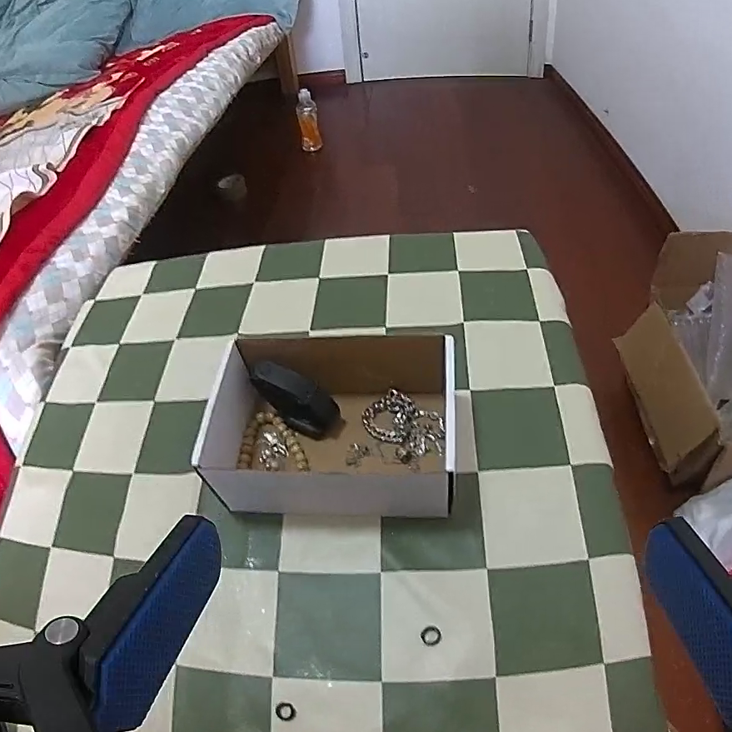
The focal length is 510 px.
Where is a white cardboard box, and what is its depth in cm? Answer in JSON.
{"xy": [336, 497], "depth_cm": 35.1}
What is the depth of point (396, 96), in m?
2.008
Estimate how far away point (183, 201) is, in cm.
150.7
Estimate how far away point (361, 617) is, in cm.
32.7
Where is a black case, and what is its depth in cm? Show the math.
Location: (299, 397)
Endpoints: (259, 362), (328, 431)
Apparent size = √((328 - 259)² + (431 - 362)²) = 98 px
Actual size ≈ 8.0 cm
Depth = focal length × actual size / apparent size = 510 × 8.0 / 98 = 41.6 cm
